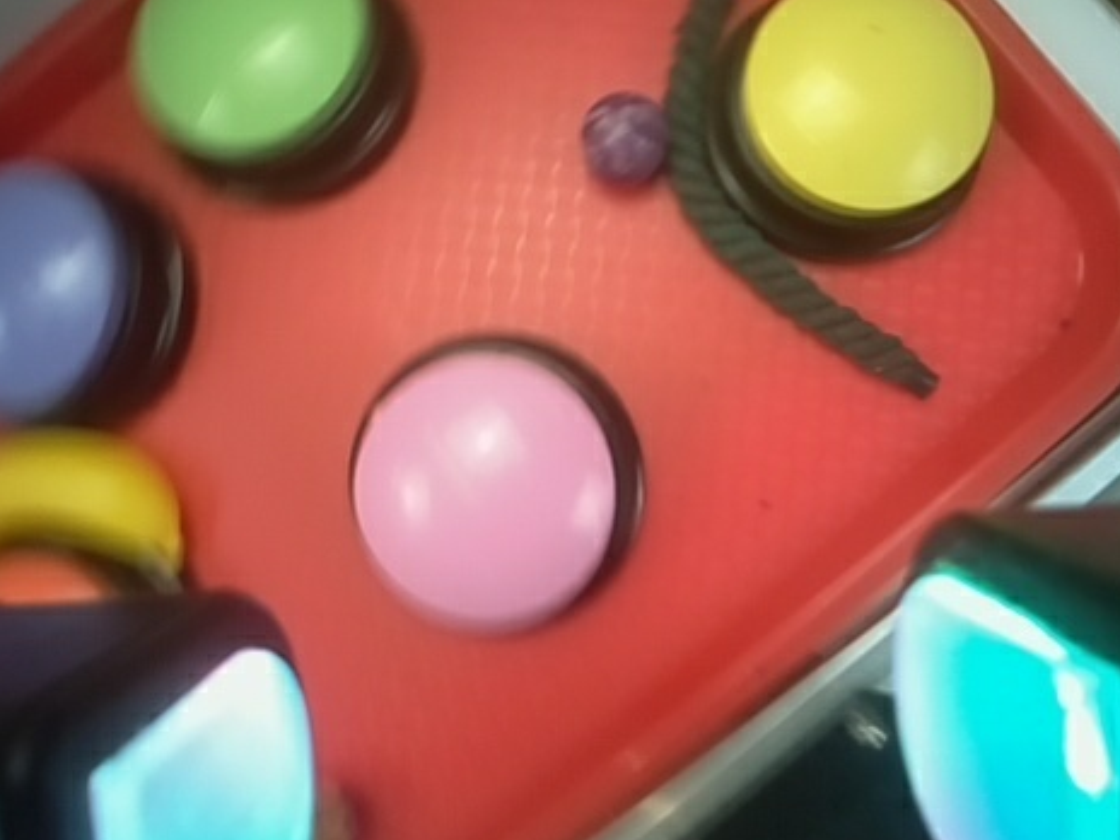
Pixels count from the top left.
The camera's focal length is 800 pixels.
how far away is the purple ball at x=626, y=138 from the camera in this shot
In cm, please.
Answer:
about 23.5 cm
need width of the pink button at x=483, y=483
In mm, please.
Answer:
about 72 mm
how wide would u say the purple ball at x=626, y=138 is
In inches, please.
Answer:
about 1.0 in
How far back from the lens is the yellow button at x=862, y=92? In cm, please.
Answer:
about 21.4 cm
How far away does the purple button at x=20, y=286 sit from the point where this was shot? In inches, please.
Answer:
about 8.7 in
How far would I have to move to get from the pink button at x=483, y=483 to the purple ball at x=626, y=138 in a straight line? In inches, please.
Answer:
about 4.3 in
